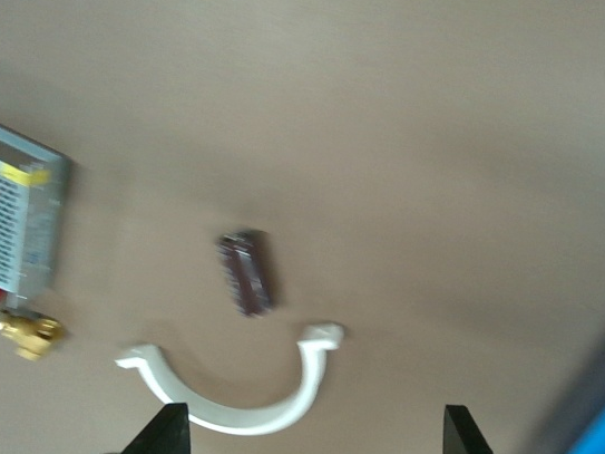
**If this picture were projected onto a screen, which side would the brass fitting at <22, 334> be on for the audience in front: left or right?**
left

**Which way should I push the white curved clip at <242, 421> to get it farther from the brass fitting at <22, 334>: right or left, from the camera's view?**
right

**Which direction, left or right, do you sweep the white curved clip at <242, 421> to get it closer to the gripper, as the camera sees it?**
right

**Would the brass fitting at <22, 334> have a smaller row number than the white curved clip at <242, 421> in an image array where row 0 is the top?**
yes

